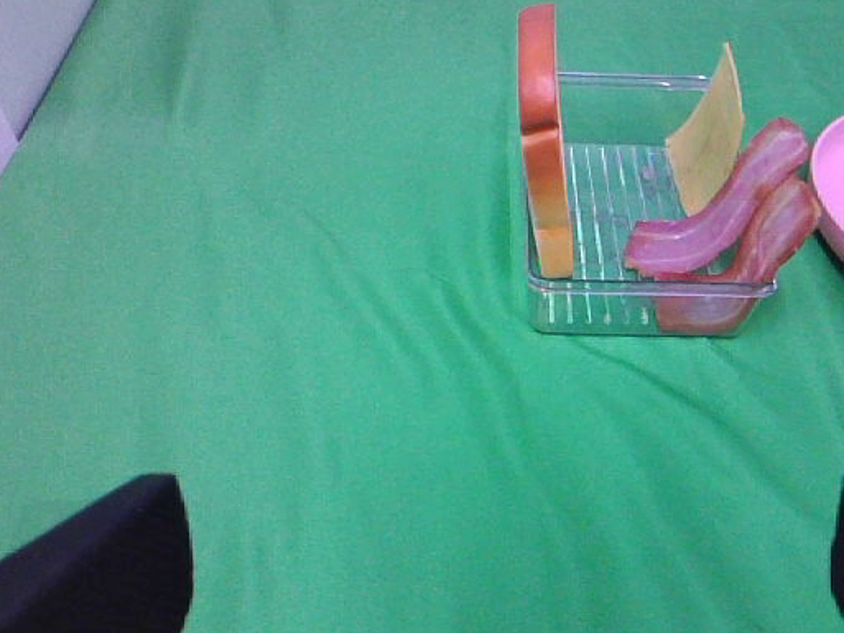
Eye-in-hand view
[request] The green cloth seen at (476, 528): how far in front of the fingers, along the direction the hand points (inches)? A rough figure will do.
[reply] 9
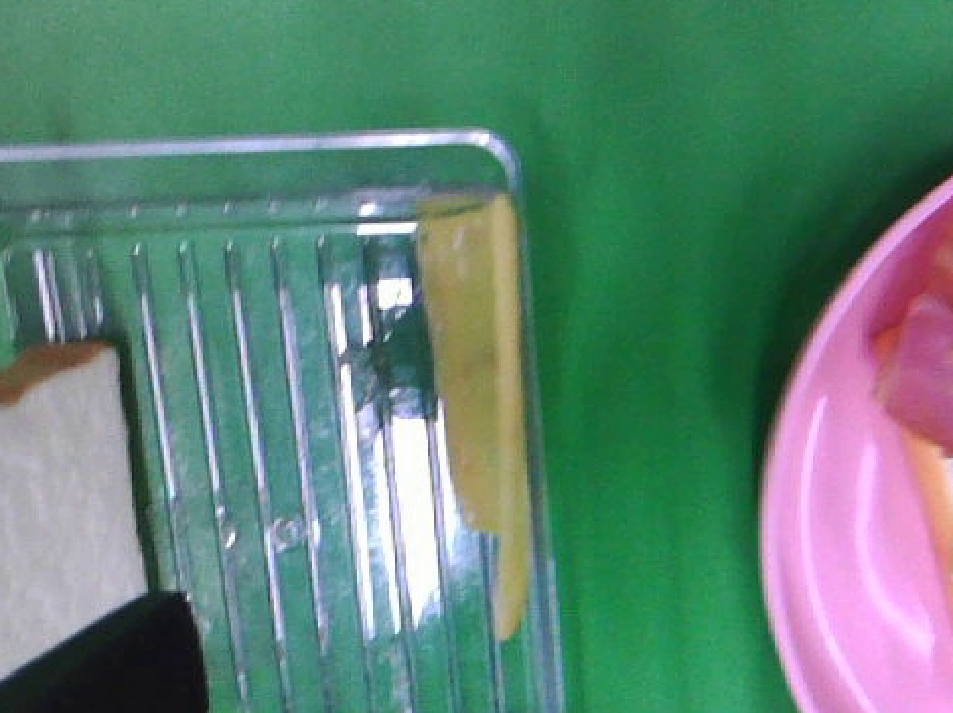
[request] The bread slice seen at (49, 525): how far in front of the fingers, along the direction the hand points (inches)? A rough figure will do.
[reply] 4
